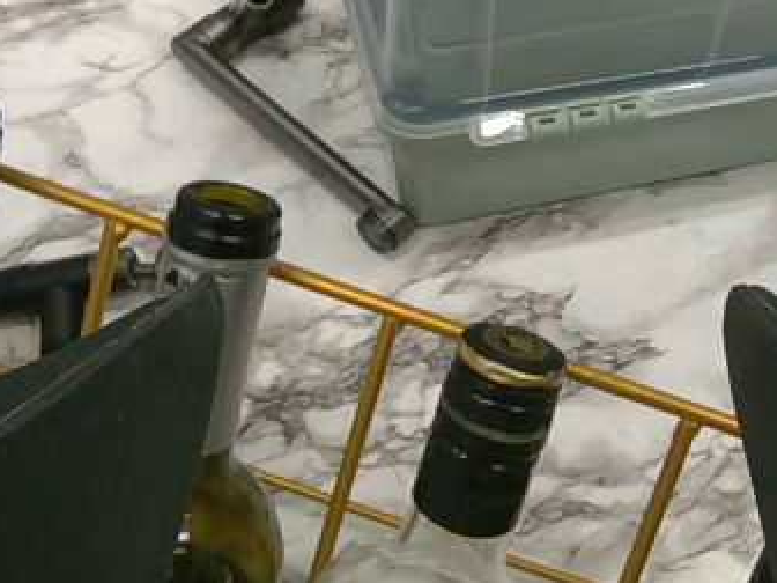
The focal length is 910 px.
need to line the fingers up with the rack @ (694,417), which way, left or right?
right
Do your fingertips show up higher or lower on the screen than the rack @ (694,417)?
higher
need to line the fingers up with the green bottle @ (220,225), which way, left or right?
left
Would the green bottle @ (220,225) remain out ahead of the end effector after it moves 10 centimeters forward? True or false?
false
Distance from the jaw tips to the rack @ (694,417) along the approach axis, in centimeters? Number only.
2.7
